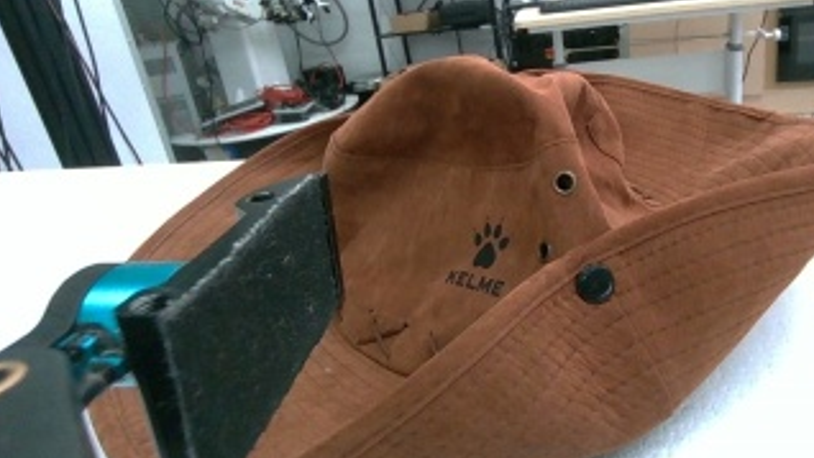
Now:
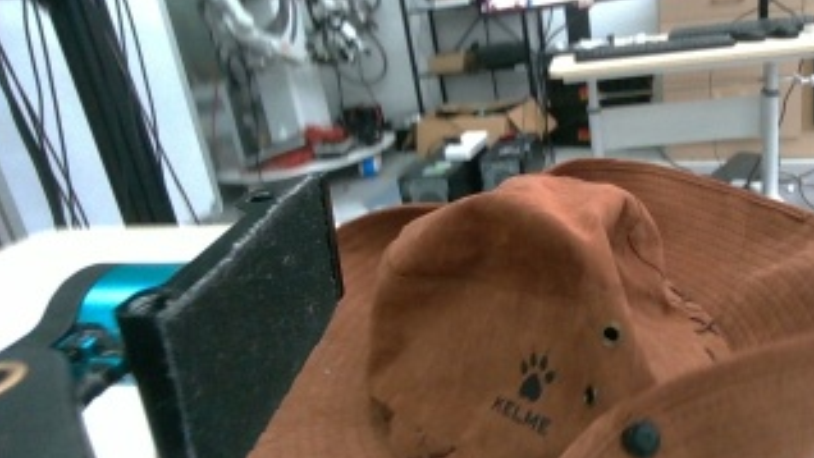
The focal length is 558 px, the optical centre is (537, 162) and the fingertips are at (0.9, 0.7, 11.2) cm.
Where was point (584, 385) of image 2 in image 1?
[539, 243]
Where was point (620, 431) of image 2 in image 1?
[574, 274]
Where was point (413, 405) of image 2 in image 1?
[365, 288]
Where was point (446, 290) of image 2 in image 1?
[397, 171]
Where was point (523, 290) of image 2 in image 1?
[476, 164]
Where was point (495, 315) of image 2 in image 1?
[448, 192]
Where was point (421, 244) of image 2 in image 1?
[369, 118]
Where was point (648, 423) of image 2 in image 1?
[603, 267]
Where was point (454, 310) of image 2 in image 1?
[406, 191]
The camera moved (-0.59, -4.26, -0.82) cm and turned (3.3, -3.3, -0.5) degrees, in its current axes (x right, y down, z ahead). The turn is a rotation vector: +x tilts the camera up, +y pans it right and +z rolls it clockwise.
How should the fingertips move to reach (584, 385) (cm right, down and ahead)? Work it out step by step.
Same point in image 1: (539, 243)
Lens distortion: small
With the camera's turn undone = (539, 243) rotated by (-3.3, 3.3, 0.5) degrees = (571, 276)
Parallax in y = 276 - 385 = -109 px
Pixels from centre = 276 - 162 = 114 px
Depth = (focal length * move down - pixels from centre * move ahead) / parallax = (558 * (-4.26) - 114 * (-0.82)) / (-109) = (-2377.08 - (-93.48)) / (-109) = -2283.6 / (-109) = 21.0 cm
Right of the camera = (x - centre x) * depth / focal length = (584 - 537) * 21.0 / 558 = 1.8 cm
Down from the camera = (y - centre y) * depth / focal length = (385 - 162) * 21.0 / 558 = 8.4 cm
From the fingertips = (right, down, depth) - fingertips = (1.8, 8.4, 21.0) - (0.9, 0.7, 11.2) = (0.9, 7.7, 9.8) cm
If I closed now, would that point be between the fingertips? no
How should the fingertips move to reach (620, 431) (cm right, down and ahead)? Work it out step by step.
Same point in image 1: (574, 274)
Lens distortion: small
With the camera's turn undone = (574, 274) rotated by (-3.3, 3.3, 0.5) degrees = (606, 309)
Parallax in y = 309 - 431 = -122 px
Pixels from centre = 309 - 162 = 147 px
Depth = (focal length * move down - pixels from centre * move ahead) / parallax = (558 * (-4.26) - 147 * (-0.82)) / (-122) = (-2377.08 - (-120.54)) / (-122) = -2256.54 / (-122) = 18.5 cm
Right of the camera = (x - centre x) * depth / focal length = (620 - 537) * 18.5 / 558 = 2.8 cm
Down from the camera = (y - centre y) * depth / focal length = (431 - 162) * 18.5 / 558 = 8.9 cm
From the fingertips = (right, down, depth) - fingertips = (2.8, 8.9, 18.5) - (0.9, 0.7, 11.2) = (1.9, 8.2, 7.3) cm
If I closed now, would that point be between the fingertips? no
